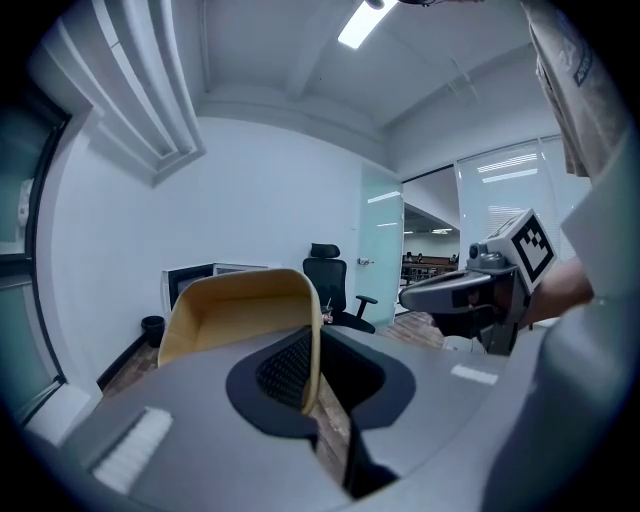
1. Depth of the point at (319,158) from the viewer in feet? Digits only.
5.5
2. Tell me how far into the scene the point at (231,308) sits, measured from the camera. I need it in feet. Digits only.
0.5
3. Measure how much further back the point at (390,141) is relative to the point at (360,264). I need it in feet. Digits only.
1.2
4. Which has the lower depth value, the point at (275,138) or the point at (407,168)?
point at (275,138)
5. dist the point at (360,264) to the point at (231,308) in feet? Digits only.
6.2
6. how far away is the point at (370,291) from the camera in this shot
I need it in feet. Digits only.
6.7
